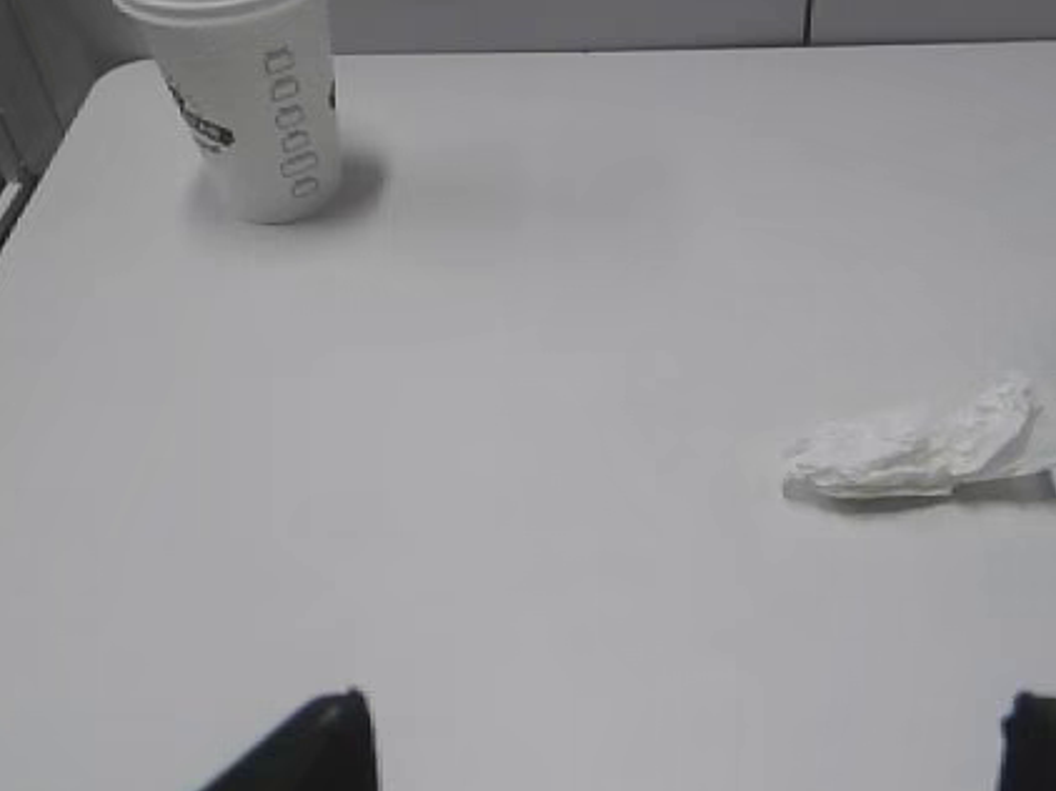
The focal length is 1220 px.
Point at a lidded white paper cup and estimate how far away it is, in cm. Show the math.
Location: (236, 53)
Edges: (174, 98), (327, 13)
Size in pixels = sqrt((327 - 174)^2 + (98 - 13)^2) = 175 px
True size ≈ 7.5 cm
Distance from the camera = focal length * true size / size in pixels = 1220 * 7.5 / 175 = 52.3 cm
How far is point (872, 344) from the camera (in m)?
0.523
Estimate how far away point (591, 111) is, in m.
0.644
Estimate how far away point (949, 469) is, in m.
0.450
